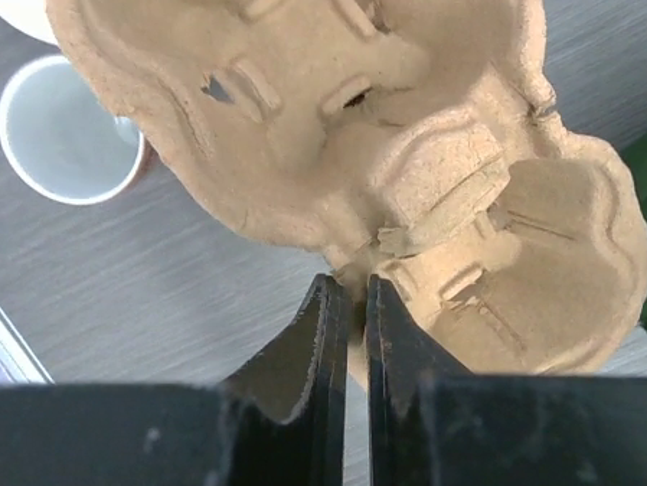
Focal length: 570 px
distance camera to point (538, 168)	15.2 cm.
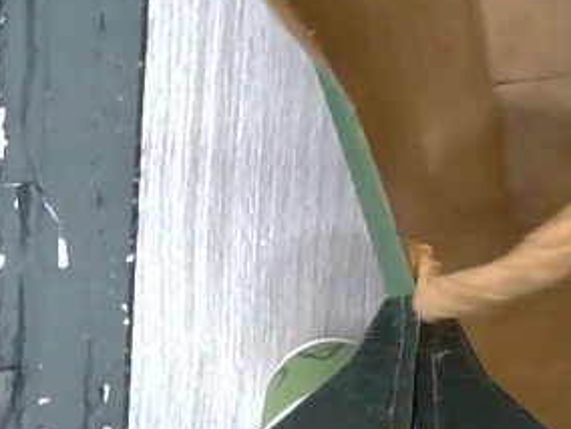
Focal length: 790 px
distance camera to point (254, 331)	39.7 cm.
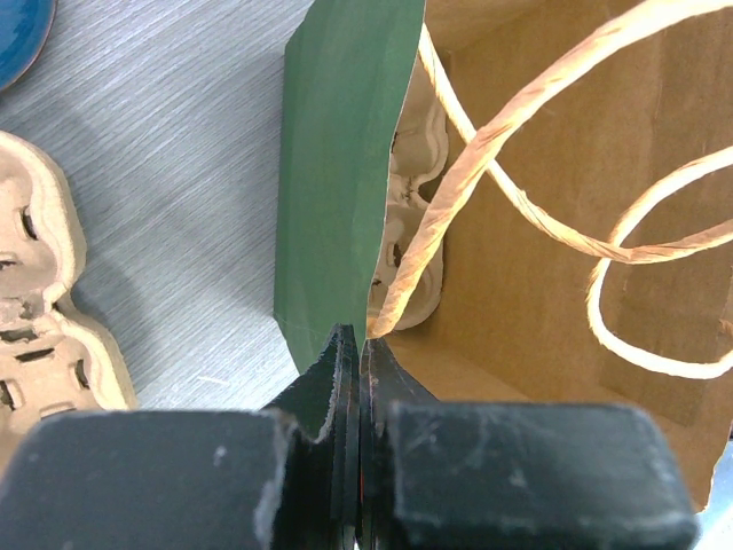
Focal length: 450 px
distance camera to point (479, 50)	29.7 cm.
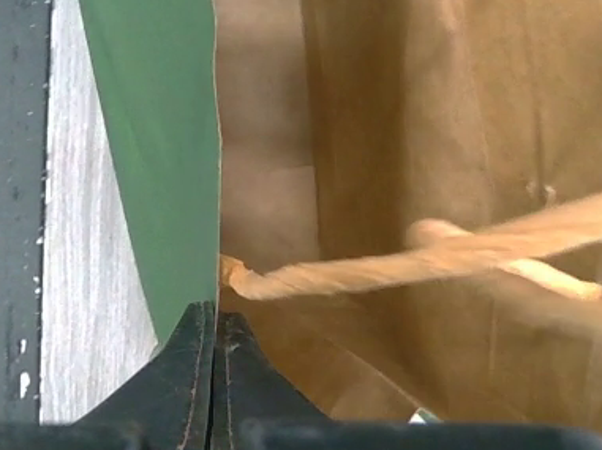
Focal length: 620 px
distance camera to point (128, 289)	36.9 cm.
